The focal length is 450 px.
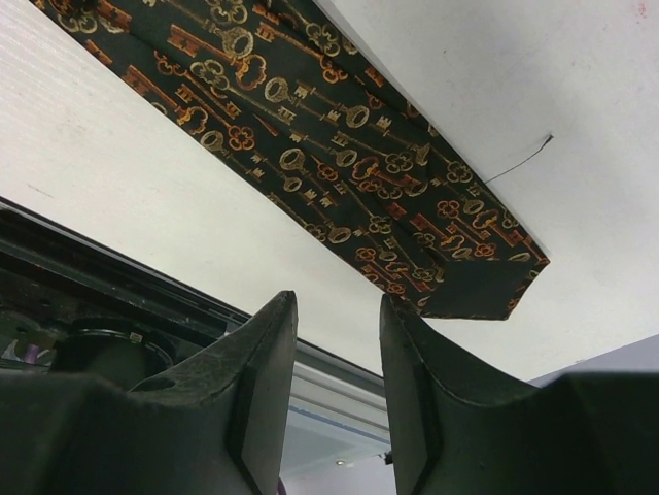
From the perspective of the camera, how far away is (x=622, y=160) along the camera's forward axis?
0.178 metres

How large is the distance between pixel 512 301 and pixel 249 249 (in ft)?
0.485

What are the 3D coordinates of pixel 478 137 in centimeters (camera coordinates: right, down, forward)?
(5.8, -4.3, 17.2)

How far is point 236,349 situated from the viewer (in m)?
0.093

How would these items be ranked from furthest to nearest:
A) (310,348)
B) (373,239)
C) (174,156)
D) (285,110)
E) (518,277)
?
(310,348) > (518,277) > (373,239) > (174,156) > (285,110)

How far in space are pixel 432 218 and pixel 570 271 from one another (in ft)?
0.309

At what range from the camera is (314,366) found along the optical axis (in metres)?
0.312

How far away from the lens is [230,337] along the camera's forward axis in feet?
0.332

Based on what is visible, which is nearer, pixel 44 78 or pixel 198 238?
pixel 44 78

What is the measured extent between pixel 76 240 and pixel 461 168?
184 millimetres

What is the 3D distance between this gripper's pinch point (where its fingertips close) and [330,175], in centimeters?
5.6

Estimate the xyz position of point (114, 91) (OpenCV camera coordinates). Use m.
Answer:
(-0.076, -0.055, 0.160)

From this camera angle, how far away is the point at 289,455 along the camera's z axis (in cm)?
46.1

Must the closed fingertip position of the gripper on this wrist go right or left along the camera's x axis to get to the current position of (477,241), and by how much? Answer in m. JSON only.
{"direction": "right", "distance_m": 0.067}

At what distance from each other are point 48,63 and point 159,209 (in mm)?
70

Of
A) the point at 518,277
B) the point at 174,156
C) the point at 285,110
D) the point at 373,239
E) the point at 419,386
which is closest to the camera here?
the point at 419,386

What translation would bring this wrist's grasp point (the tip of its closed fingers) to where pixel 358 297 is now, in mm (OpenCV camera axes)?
(14, 10, 102)

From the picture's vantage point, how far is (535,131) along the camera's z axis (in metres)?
0.169

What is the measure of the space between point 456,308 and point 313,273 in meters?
0.085

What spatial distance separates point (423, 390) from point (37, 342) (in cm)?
28.8

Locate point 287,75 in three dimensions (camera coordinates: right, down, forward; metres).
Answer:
(-0.013, -0.055, 0.143)

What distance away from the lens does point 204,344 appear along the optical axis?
0.284m

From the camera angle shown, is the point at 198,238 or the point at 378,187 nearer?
the point at 378,187

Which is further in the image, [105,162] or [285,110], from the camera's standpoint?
[105,162]

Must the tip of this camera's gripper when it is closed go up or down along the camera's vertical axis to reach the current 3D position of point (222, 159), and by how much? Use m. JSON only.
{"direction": "up", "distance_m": 0.051}

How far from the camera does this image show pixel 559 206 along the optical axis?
19.7 centimetres

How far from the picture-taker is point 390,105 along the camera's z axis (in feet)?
0.508
